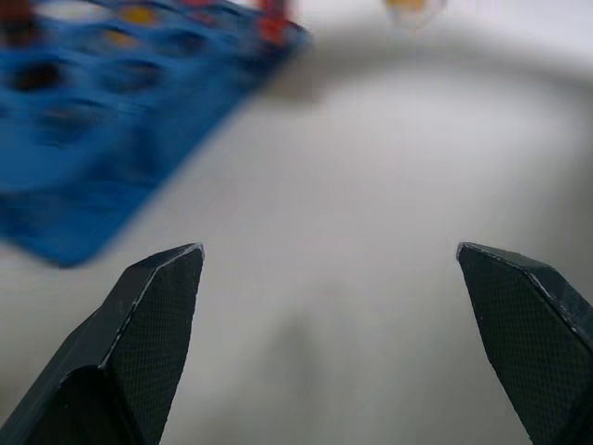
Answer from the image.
[request] Need depth of the spot at <147, 339> from the camera.
[reply] The camera is 6.7cm from the spot at <147, 339>.
[request] how far away is the spot at <196, 35> from the camera in this shot
[reply] Looks like 19.1cm.
[request] How much is the distance from the spot at <196, 35> to the spot at <341, 286>?
[reply] Somewhere around 14.7cm.
[request] Can you measure the spot at <147, 339> to the spot at <326, 384>?
[reply] About 7.6cm, straight-line.
[request] So how far is the spot at <462, 206> from the spot at <168, 184>?
[reply] 14.5cm or so.
